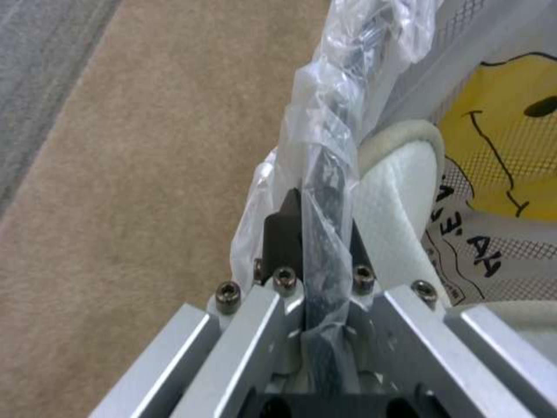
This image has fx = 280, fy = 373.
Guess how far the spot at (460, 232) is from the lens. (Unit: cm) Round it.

Approx. 24 cm.

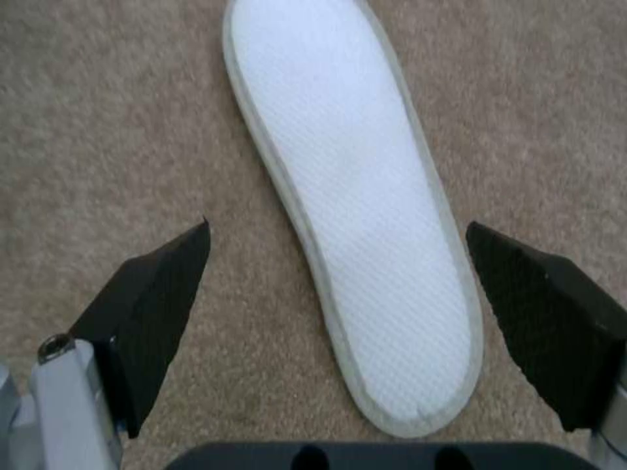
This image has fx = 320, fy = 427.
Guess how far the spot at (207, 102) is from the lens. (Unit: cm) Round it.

Approx. 20 cm.

